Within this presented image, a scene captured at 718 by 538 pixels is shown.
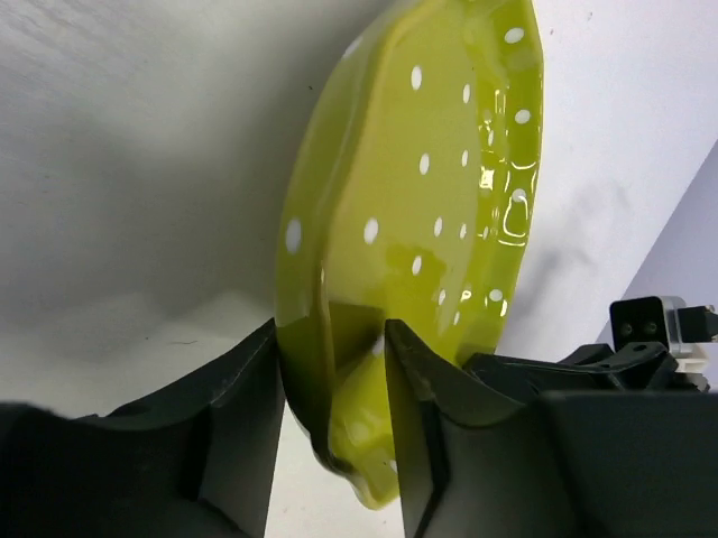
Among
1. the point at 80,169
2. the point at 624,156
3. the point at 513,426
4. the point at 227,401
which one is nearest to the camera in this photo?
the point at 513,426

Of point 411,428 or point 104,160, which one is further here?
point 104,160

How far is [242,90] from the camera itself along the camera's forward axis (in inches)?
5.18

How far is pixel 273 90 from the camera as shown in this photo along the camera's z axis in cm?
13.8

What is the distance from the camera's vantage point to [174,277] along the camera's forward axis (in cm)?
14.4

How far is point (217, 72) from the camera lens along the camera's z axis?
0.124m

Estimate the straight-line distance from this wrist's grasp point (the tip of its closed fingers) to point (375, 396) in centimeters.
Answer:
3.1

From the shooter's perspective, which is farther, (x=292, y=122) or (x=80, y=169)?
(x=292, y=122)

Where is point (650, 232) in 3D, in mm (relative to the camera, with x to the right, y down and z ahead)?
(382, -56, 561)

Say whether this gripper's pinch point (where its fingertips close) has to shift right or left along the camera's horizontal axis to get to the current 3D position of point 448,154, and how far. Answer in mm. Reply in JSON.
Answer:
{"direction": "right", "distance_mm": 44}

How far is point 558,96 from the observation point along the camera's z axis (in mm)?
257

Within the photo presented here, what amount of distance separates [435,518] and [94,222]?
0.113m

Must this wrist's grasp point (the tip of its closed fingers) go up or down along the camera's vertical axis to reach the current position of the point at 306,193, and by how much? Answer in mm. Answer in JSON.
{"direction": "up", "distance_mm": 37}

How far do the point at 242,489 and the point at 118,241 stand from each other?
0.263ft

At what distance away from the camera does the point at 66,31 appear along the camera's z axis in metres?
0.099

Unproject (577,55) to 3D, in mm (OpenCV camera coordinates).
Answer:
(129, -127, 250)

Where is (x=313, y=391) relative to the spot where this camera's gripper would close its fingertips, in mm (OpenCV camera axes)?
(-5, 14, -32)

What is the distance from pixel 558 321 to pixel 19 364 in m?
0.455

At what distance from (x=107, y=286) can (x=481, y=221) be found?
0.552ft

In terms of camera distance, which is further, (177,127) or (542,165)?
(542,165)

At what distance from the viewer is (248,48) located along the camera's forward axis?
0.127 meters

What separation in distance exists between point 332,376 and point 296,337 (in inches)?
0.57

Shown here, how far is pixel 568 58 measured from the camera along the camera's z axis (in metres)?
0.245

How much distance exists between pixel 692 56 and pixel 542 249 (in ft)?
0.752

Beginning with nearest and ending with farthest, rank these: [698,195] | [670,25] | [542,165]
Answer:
[542,165]
[670,25]
[698,195]

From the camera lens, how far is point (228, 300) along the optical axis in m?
0.163

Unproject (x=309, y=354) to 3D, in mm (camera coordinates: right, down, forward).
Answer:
(-12, 21, 114)
